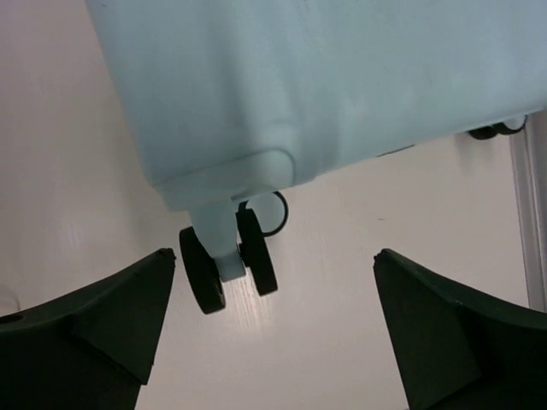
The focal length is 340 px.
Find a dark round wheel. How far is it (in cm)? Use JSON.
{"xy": [200, 266], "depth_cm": 17.9}
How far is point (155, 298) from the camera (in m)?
0.127
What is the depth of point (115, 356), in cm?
9.6
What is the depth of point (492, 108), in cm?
19.1
